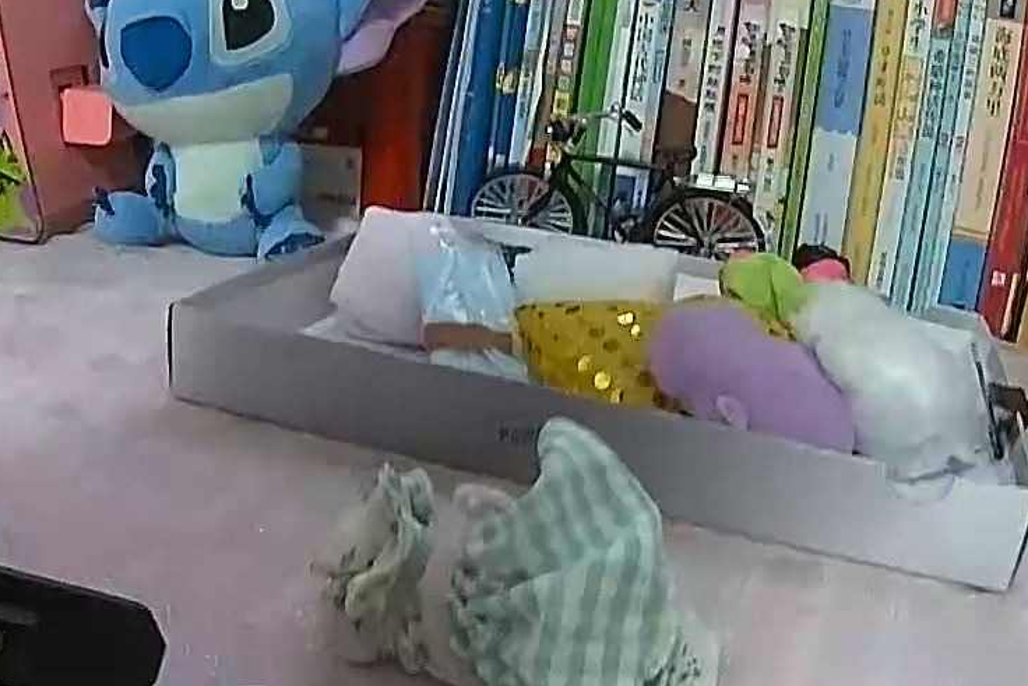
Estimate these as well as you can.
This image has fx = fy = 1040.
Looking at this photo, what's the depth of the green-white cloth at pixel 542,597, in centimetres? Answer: Roughly 20.7 centimetres
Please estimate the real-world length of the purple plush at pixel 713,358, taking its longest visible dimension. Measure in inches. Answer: Roughly 2.7 inches
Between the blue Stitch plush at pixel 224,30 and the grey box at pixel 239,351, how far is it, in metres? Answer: Roughly 0.229 metres
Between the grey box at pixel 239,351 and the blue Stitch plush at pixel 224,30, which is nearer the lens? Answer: The grey box
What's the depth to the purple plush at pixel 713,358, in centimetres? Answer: Roughly 33.7 centimetres
